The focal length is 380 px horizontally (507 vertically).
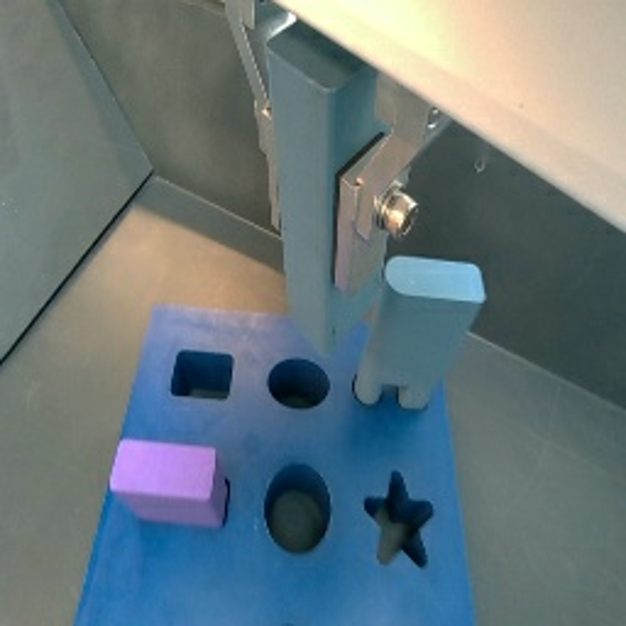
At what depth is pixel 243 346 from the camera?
0.292 metres

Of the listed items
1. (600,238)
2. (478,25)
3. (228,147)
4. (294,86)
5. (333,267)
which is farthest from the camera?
(228,147)

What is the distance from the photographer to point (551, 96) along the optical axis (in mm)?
61

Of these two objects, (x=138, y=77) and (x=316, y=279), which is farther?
(x=138, y=77)

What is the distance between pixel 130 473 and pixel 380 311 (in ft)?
0.487

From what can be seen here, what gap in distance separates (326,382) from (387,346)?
0.076m

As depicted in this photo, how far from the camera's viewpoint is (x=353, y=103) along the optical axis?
10.6 cm

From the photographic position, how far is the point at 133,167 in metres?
0.418

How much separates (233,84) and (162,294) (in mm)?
164

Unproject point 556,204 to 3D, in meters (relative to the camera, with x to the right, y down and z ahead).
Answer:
(0.196, -0.064, 0.295)

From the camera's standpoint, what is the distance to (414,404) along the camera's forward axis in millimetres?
273

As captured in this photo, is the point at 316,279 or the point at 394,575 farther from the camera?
the point at 394,575

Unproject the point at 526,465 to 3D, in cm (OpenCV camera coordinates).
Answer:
(18.6, 9.6, 31.8)

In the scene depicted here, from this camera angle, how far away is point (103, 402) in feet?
1.042

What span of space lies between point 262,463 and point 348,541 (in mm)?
66

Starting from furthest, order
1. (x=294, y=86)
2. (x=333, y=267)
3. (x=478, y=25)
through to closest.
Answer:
1. (x=333, y=267)
2. (x=294, y=86)
3. (x=478, y=25)

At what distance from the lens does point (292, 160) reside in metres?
0.123

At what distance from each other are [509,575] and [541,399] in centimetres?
12.6

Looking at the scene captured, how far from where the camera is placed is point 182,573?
0.224 m

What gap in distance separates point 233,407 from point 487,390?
0.230 meters

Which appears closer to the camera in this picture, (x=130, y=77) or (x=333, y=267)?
(x=333, y=267)

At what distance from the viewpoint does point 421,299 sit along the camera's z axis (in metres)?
0.198

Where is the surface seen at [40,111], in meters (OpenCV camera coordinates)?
(-0.250, -0.143, 0.356)
